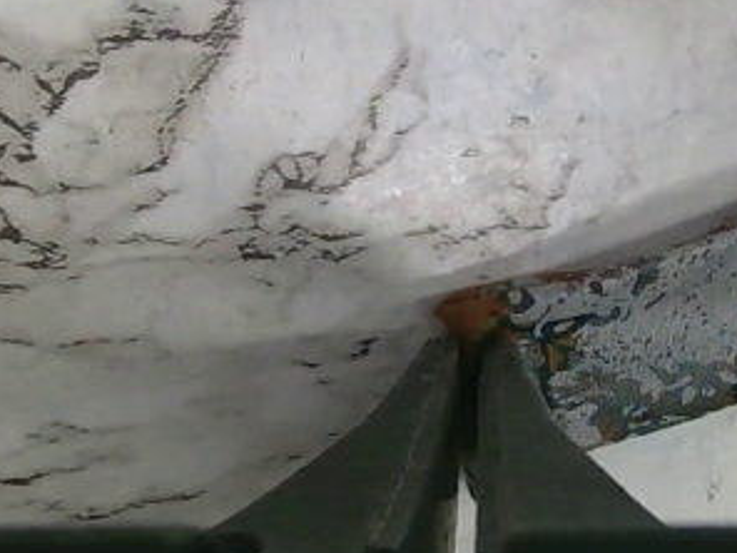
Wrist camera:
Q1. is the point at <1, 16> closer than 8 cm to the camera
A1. no

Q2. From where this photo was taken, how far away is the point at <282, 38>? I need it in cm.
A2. 12.9

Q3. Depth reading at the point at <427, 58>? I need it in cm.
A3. 13.5

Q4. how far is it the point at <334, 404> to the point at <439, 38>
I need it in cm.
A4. 5.6

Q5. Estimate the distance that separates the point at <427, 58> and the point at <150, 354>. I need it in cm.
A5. 5.5

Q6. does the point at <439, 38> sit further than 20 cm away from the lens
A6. no

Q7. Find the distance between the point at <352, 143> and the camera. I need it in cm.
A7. 13.6

